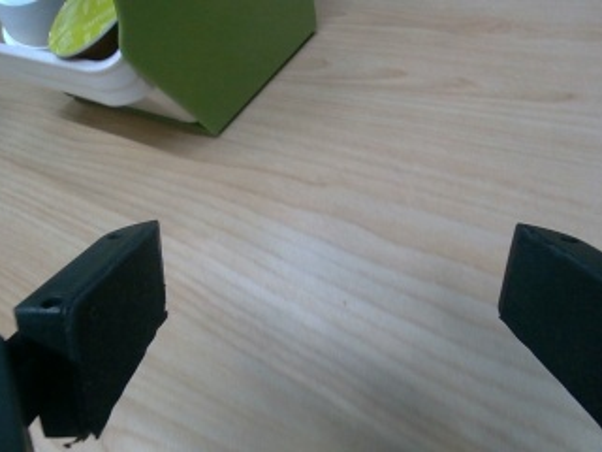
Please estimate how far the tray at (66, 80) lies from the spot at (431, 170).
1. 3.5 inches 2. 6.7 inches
2. 6.7 inches
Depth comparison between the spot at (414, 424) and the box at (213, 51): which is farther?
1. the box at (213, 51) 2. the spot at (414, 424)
1. the box at (213, 51)
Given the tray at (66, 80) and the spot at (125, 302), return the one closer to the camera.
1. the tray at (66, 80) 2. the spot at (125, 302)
2. the spot at (125, 302)
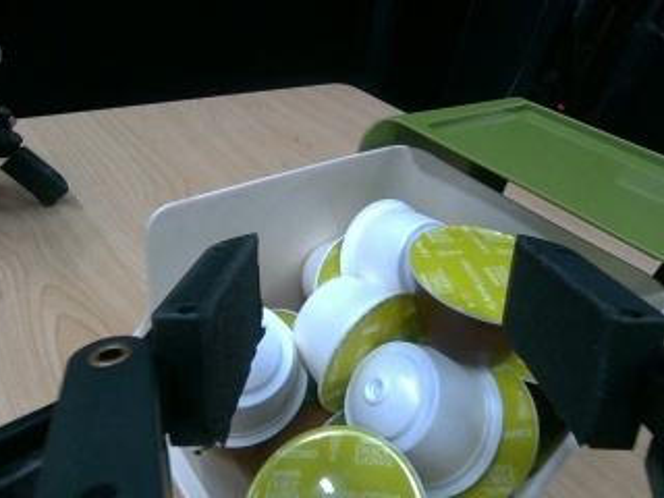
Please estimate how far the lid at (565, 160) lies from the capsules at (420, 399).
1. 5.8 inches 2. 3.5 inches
1. 5.8 inches
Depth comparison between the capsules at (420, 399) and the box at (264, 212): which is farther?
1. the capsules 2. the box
2. the box
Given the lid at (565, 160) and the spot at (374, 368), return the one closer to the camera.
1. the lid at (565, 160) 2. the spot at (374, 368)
2. the spot at (374, 368)
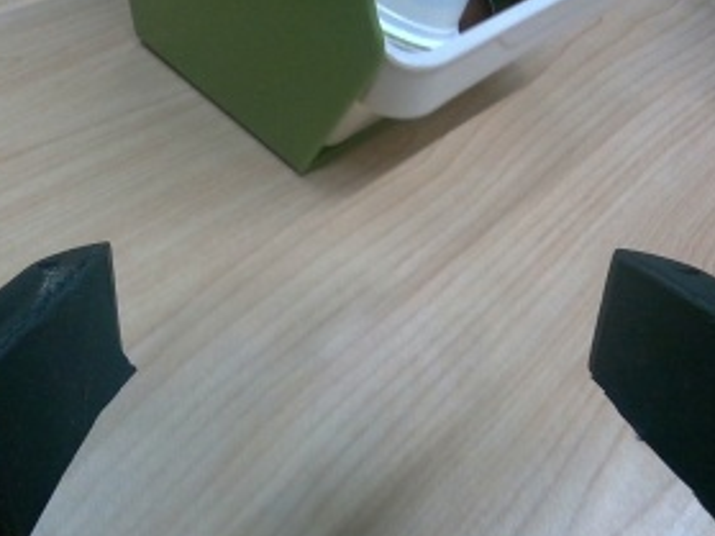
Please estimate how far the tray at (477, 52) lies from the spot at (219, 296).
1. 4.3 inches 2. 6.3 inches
1. 4.3 inches
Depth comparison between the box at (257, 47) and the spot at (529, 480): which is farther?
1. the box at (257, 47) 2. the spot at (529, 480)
1. the box at (257, 47)
